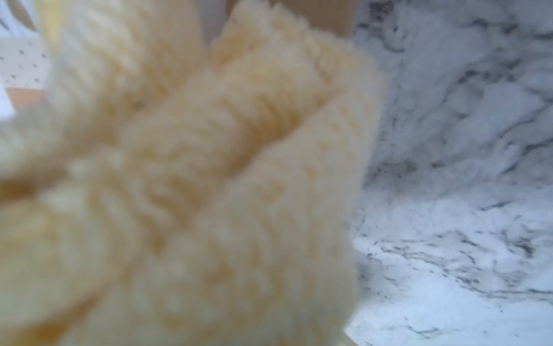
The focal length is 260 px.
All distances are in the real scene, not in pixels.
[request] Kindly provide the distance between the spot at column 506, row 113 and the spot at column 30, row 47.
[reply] ~14.7 centimeters
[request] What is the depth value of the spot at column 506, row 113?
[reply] ~8.6 centimeters
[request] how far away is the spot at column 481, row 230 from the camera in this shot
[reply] ~11.0 centimeters
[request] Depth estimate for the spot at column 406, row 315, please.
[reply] ~13.9 centimeters
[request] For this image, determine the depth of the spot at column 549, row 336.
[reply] ~14.6 centimeters
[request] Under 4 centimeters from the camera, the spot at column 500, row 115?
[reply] no
